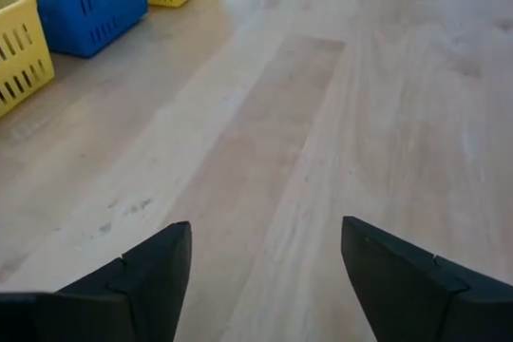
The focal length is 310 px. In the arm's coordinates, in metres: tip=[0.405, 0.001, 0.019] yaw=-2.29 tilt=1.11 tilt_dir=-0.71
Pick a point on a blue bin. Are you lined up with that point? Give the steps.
Blue bin: at (83, 23)
Where the gripper would land if lowered straight down: (261, 258)
Gap right in the image ~ -0.124 m
Gap up in the image ~ 0.176 m
Image right, in the arm's axes = (cos(yaw), sin(yaw)) = (cos(-2.29), sin(-2.29)) = (-0.659, -0.752)
Image up, in the arm's axes = (-sin(yaw), cos(yaw)) = (0.752, -0.659)
Move = gap right * image right + gap up * image up = -0.124 * (-0.659, -0.752) + 0.176 * (0.752, -0.659) = (0.214, -0.023) m
New position = tip + move = (0.405, 0.001) + (0.214, -0.023) = (0.619, -0.022) m
Length of the move = sqrt(0.214**2 + (-0.023)**2) = 0.215 m
Lined up (within 0.02 m)? 0.215 >= 0.02, so no
